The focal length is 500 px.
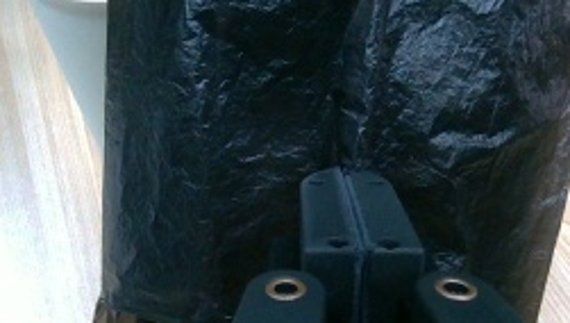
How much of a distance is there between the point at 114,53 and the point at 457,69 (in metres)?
0.076

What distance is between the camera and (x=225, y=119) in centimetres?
10.6

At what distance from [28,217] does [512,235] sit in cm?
21.8

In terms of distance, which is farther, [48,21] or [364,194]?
[48,21]

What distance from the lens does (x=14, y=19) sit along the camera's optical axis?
1.010 ft

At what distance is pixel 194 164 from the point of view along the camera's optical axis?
0.108 meters

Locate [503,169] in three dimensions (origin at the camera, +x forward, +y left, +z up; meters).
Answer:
(0.113, -0.050, -0.002)

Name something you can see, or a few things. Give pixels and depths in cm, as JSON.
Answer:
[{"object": "bag", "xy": [264, 87], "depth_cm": 10.6}]

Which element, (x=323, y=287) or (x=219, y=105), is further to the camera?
(x=219, y=105)

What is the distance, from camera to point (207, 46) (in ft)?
0.335

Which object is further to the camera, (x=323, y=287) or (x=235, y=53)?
(x=235, y=53)

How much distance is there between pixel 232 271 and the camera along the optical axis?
0.113 m

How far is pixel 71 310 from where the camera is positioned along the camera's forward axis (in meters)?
0.219

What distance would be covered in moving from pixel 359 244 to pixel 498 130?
5.2cm

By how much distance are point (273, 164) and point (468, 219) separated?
0.048m

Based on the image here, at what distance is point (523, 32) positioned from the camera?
0.110 metres

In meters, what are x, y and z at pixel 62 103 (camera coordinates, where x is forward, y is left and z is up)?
(0.278, 0.124, 0.032)

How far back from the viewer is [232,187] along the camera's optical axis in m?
0.109
